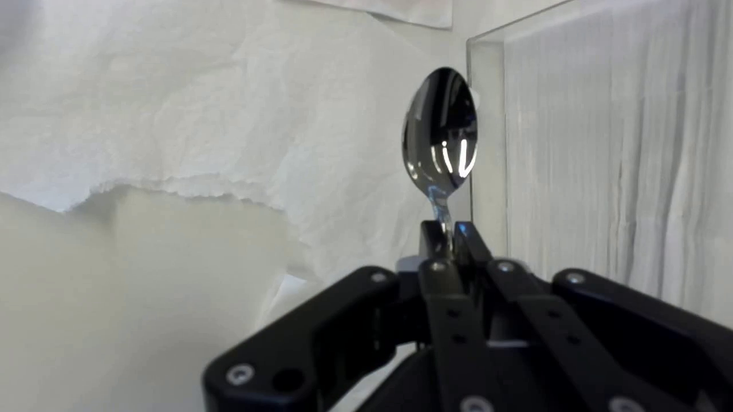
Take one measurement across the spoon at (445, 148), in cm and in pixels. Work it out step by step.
Real span ≈ 3.3 cm
Edge pixels: (402, 144), (476, 151)
Span in the image = √((476 - 402)² + (151 - 144)²) = 74 px
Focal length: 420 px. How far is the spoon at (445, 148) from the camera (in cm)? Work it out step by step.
Depth = focal length · real span / span in the image = 420 · 3.3 / 74 = 18.7 cm
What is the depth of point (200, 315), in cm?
24.2
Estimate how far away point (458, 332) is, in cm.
9.0
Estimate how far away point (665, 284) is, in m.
0.23
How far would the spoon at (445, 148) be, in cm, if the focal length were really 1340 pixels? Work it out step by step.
Depth = focal length · real span / span in the image = 1340 · 3.3 / 74 = 59.8 cm
